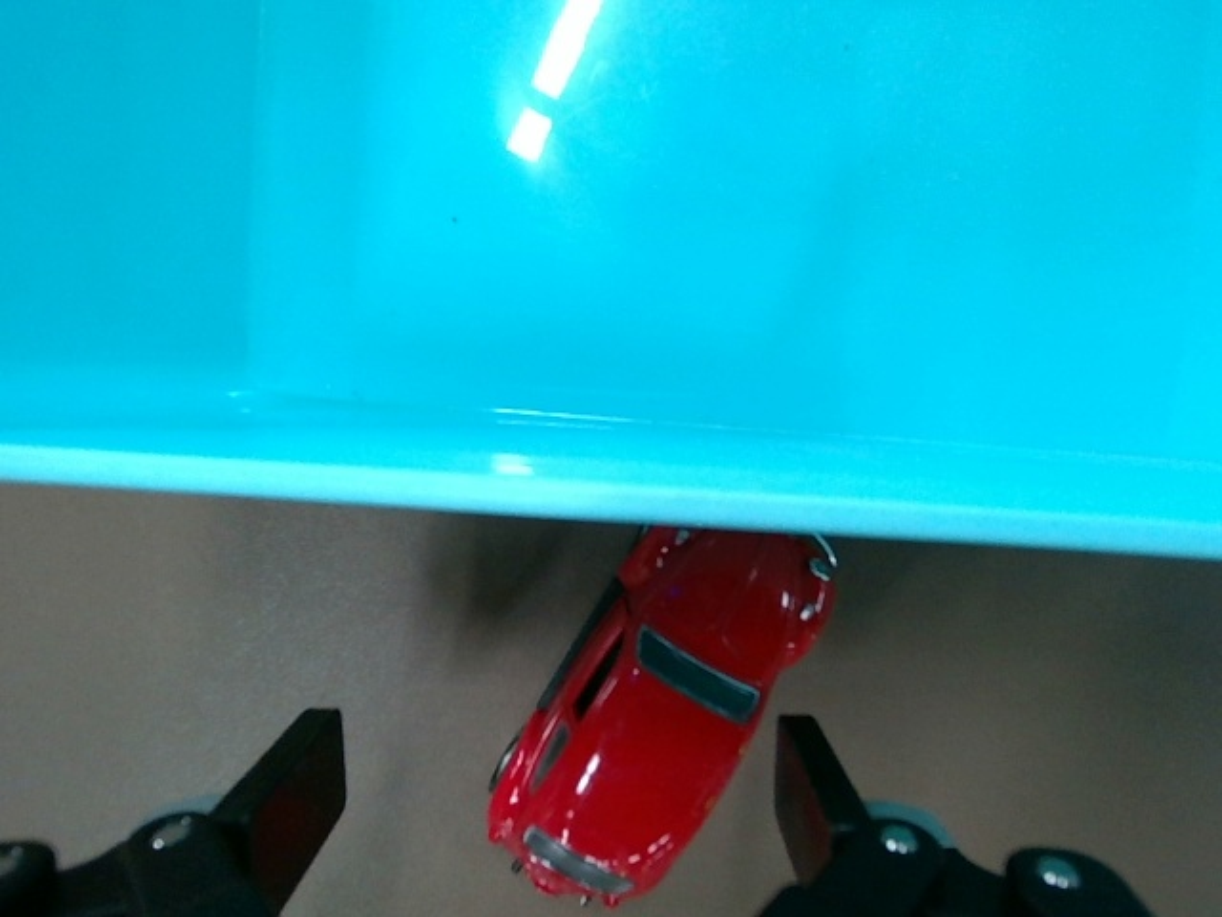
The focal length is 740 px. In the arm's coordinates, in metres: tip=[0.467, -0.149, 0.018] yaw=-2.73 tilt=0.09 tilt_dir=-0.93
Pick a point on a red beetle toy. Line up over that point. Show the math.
Red beetle toy: at (613, 774)
Going straight down, the gripper lands at: (566, 730)
Offset right in the picture ≈ 0.011 m
Offset up in the picture ≈ -0.008 m
Picture right, in the arm's axes = (cos(yaw), sin(yaw)) = (cos(-2.73), sin(-2.73)) = (-0.916, -0.400)
Picture up, in the arm's axes = (-sin(yaw), cos(yaw)) = (0.400, -0.916)
Move = offset right × picture right + offset up × picture up = 0.011 × (-0.916, -0.400) + (-0.008) × (0.400, -0.916) = (-0.013, 0.003) m
New position = tip + move = (0.467, -0.149) + (-0.013, 0.003) = (0.454, -0.146) m
Distance to move = √((-0.013)² + 0.003²) = 0.013 m
Lined up before the move (within 0.02 m)? 0.013 < 0.02, so yes
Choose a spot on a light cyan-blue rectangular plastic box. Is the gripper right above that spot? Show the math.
Light cyan-blue rectangular plastic box: at (829, 266)
Going straight down, the gripper lands at: (566, 730)
Offset right in the picture ≈ 0.065 m
Offset up in the picture ≈ 0.106 m
Picture right, in the arm's axes = (cos(yaw), sin(yaw)) = (cos(-2.73), sin(-2.73)) = (-0.916, -0.400)
Picture up, in the arm's axes = (-sin(yaw), cos(yaw)) = (0.400, -0.916)
Move = offset right × picture right + offset up × picture up = 0.065 × (-0.916, -0.400) + 0.106 × (0.400, -0.916) = (-0.017, -0.123) m
New position = tip + move = (0.467, -0.149) + (-0.017, -0.123) = (0.450, -0.272) m
Distance to move = √((-0.017)² + (-0.123)²) = 0.124 m
Lined up (within 0.02 m)? 0.124 ≥ 0.02, so no
